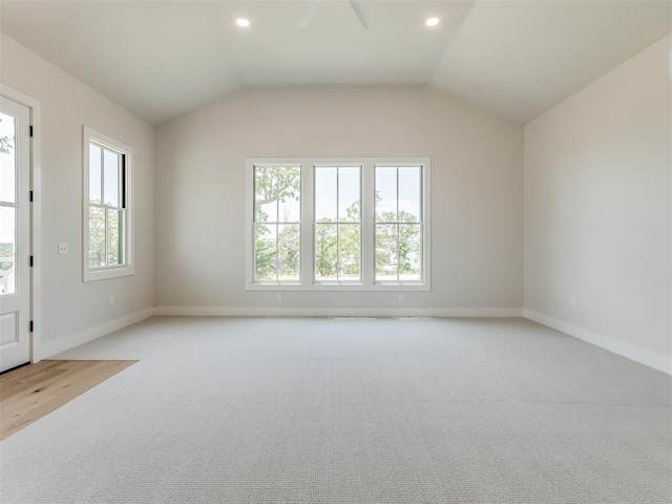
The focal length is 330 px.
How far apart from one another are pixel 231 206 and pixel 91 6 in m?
2.75

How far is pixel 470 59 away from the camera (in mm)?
4195

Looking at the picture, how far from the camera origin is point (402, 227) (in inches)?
209

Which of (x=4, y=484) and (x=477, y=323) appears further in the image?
(x=477, y=323)

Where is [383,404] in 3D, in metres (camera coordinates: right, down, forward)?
(0.33, 1.07, 2.32)

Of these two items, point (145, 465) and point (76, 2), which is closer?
point (145, 465)

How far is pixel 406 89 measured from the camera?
5188 millimetres

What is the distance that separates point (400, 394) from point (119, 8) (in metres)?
4.29

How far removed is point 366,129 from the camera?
5.21 meters

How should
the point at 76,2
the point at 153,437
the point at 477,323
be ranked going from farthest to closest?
the point at 477,323 > the point at 76,2 > the point at 153,437

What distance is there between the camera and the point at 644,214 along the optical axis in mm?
3197

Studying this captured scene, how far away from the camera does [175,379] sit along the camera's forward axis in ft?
9.08

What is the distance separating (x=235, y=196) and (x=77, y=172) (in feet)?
6.60

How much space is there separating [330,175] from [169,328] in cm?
324

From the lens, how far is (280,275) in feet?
17.5

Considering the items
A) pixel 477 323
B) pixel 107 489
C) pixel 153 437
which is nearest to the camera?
pixel 107 489

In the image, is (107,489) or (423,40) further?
(423,40)

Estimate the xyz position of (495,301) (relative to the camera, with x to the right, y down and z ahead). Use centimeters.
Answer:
(250, 78, 520)

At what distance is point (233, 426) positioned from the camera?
204cm

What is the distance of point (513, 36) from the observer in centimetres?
354

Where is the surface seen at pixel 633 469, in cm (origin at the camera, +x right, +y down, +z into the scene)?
(149, 109, 166)

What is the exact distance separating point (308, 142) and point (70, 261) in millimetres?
3468

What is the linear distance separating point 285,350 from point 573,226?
12.6 feet
